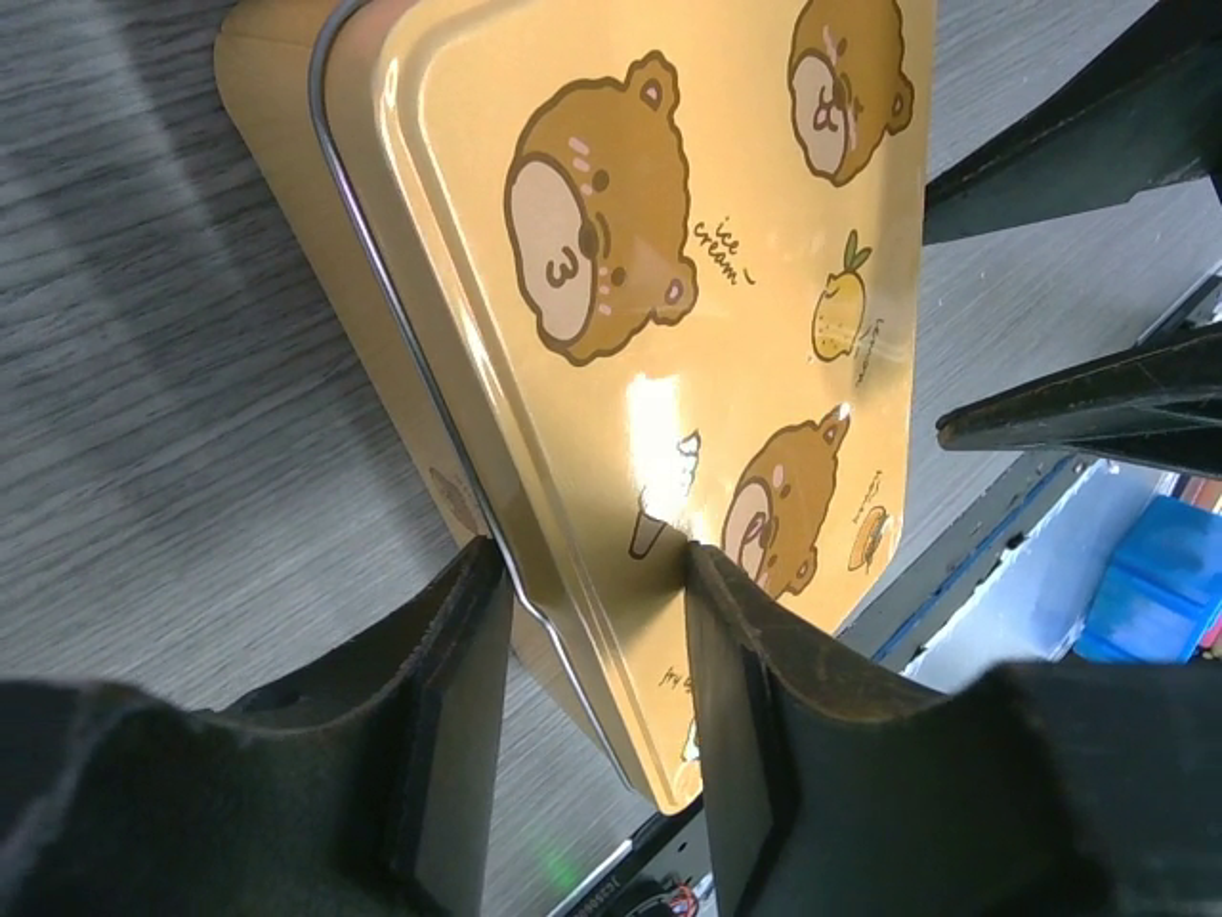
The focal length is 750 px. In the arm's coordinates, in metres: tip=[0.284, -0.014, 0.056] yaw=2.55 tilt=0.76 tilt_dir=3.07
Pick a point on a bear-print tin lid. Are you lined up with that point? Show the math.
Bear-print tin lid: pixel (642, 209)
Spot straight below the gripper: (595, 554)
Gap right in the picture: about 0.002 m
Gap up in the picture: about 0.067 m
Picture right, in the arm's axes = (cos(yaw), sin(yaw)) = (cos(2.55), sin(2.55)) = (-0.830, 0.558)
Picture up, in the arm's axes = (-sin(yaw), cos(yaw)) = (-0.558, -0.830)
Move = gap right * picture right + gap up * picture up = 0.002 * (-0.830, 0.558) + 0.067 * (-0.558, -0.830) = (-0.039, -0.054) m
New position = tip + move = (0.284, -0.014) + (-0.039, -0.054) = (0.245, -0.068) m
Length of the move = sqrt((-0.039)^2 + (-0.054)^2) = 0.067 m
Lined up (within 0.02 m)? 0.067 >= 0.02, so no
